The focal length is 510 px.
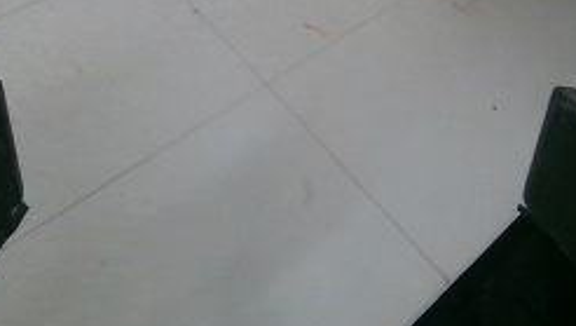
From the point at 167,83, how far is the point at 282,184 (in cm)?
6.4

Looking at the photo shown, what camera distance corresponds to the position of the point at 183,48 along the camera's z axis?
22.0 centimetres

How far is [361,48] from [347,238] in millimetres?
95

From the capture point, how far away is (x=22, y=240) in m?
0.17

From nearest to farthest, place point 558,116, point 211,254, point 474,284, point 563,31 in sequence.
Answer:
point 558,116, point 211,254, point 474,284, point 563,31

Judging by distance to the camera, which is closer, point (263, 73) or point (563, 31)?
point (263, 73)

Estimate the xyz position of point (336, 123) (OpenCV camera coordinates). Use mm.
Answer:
(20, -17, 219)

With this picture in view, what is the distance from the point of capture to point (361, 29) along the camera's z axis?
24.7cm

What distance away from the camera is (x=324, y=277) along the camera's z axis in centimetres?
18.8

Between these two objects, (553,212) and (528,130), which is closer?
(553,212)

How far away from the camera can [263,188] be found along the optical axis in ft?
0.65

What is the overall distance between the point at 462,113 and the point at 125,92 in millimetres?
149

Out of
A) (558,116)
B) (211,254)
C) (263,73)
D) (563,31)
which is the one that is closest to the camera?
(558,116)

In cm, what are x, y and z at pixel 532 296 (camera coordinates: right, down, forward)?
(9.3, 5.1, 20.4)

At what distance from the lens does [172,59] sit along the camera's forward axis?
0.22m

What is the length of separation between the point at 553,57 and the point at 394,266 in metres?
0.15

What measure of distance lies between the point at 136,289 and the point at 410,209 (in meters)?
0.11

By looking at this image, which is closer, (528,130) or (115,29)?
(115,29)

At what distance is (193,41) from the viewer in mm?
223

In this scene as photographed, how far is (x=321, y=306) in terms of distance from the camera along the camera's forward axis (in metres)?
0.18

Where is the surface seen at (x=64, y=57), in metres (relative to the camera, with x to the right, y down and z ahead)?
(-0.094, -0.044, 0.205)

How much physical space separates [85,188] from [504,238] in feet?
0.54

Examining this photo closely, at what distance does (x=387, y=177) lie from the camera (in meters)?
0.21
